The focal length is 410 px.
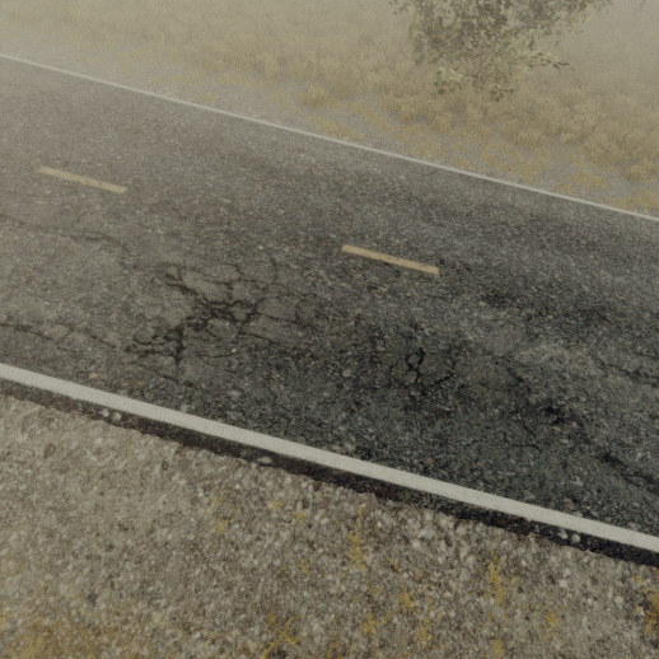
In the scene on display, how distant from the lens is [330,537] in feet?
16.0

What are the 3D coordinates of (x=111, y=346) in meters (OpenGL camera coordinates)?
(-2.99, -0.22, -5.75)

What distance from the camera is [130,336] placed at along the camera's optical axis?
5856 millimetres

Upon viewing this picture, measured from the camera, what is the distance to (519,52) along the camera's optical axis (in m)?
8.39

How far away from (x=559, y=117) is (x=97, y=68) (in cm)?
1280

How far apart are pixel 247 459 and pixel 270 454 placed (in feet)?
0.95

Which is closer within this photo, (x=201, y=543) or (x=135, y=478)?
(x=201, y=543)

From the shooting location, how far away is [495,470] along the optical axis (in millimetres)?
5345

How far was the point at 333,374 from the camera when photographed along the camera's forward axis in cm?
584

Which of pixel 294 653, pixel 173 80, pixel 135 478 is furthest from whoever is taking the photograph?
pixel 173 80

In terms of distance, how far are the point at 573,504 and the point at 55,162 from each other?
33.3 ft

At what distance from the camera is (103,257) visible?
6.54 metres

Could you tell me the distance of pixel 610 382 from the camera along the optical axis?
6211mm

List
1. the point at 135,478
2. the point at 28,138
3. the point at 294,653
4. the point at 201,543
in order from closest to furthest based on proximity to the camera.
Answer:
1. the point at 294,653
2. the point at 201,543
3. the point at 135,478
4. the point at 28,138

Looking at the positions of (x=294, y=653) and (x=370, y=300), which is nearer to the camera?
(x=294, y=653)

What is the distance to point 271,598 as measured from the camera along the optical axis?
14.8ft

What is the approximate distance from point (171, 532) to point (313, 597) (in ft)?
5.66

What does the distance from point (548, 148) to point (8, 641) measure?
45.3 feet

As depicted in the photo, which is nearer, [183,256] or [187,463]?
[187,463]

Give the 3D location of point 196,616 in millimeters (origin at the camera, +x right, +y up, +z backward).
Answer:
(-1341, -2903, -4383)

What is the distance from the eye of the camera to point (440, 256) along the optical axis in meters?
7.38

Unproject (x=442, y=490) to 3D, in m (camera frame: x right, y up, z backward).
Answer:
(1.42, -2.00, -5.16)

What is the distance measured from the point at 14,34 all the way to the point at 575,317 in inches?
606
